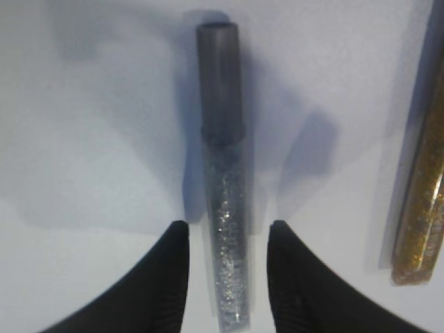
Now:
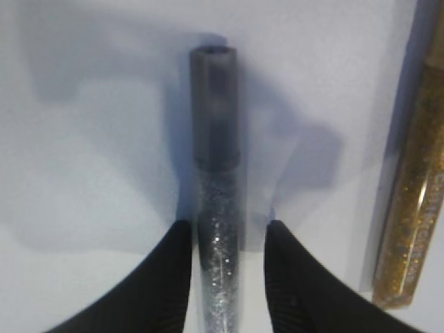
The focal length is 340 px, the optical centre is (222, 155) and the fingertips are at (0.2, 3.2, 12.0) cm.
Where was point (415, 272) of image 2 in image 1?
[434, 247]
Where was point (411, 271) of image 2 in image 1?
[431, 245]
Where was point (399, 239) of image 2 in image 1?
[419, 213]
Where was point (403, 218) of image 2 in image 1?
[423, 191]
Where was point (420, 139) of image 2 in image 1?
[441, 112]
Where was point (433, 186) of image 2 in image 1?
out of view
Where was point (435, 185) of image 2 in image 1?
out of view
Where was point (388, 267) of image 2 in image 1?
[407, 242]
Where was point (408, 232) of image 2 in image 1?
[429, 206]
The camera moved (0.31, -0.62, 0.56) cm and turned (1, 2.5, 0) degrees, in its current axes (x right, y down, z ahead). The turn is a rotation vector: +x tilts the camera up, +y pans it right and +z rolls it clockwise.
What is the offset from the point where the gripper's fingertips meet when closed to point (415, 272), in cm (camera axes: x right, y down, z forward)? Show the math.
In image 1: (434, 247)
Lens distortion: small
Without the rotation = (434, 247) rotated by (-1, -2.5, 0) degrees = (415, 251)
Disparity in y = 251 − 272 = -21 px
Pixels from centre = 251 − 155 = 96 px
Depth = (focal length × move down − pixels from centre × move ahead) ÷ disparity = (340 × (-0.62) − 96 × 0.56) ÷ (-21) = (-210.8 − 53.76) ÷ (-21) = -264.56 ÷ (-21) = 12.6 cm
Right of the camera = (x − centre x) × depth ÷ focal length = (415 − 222) × 12.6 ÷ 340 = 7.2 cm
Down from the camera = (y − centre y) × depth ÷ focal length = (272 − 155) × 12.6 ÷ 340 = 4.3 cm
Offset = (right, down, depth) − fingertips = (7.2, 4.3, 12.6) − (0.2, 3.2, 12.0) = (7.0, 1.1, 0.6) cm
Between the fingers? no
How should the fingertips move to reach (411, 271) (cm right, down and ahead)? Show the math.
In image 1: (431, 245)
Lens distortion: small
Without the rotation = (431, 245) rotated by (-1, -2.5, 0) degrees = (412, 249)
Disparity in y = 249 − 271 = -22 px
Pixels from centre = 249 − 155 = 94 px
Depth = (focal length × move down − pixels from centre × move ahead) ÷ disparity = (340 × (-0.62) − 94 × 0.56) ÷ (-22) = (-210.8 − 52.64) ÷ (-22) = -263.44 ÷ (-22) = 12.0 cm
Right of the camera = (x − centre x) × depth ÷ focal length = (411 − 222) × 12.0 ÷ 340 = 6.7 cm
Down from the camera = (y − centre y) × depth ÷ focal length = (271 − 155) × 12.0 ÷ 340 = 4.1 cm
Offset = (right, down, depth) − fingertips = (6.7, 4.1, 12.0) − (0.2, 3.2, 12.0) = (6.5, 0.9, 0.0) cm
Between the fingers? no
